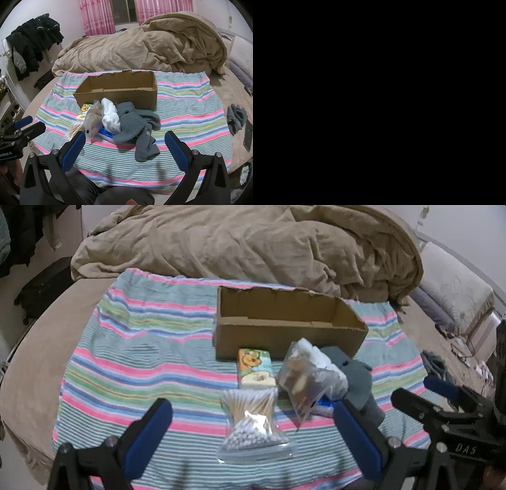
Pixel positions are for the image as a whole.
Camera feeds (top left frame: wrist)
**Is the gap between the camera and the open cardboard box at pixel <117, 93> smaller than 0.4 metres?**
yes

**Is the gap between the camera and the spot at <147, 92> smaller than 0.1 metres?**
no

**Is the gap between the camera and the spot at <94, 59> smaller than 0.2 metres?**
no

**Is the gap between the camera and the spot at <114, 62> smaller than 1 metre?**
yes

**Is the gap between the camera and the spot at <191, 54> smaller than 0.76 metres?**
yes

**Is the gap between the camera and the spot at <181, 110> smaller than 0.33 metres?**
yes

